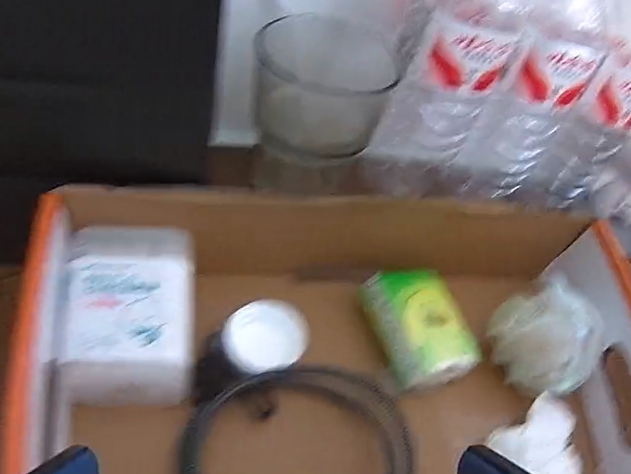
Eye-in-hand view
- From this photo, how wide is the white floss box, in millimeters?
- 64 mm.
- What would the white floss box measure tip to tip, in millimeters?
- 91 mm.
- Could you estimate how far the white floss box is from the camera, in millimeters?
- 265 mm.
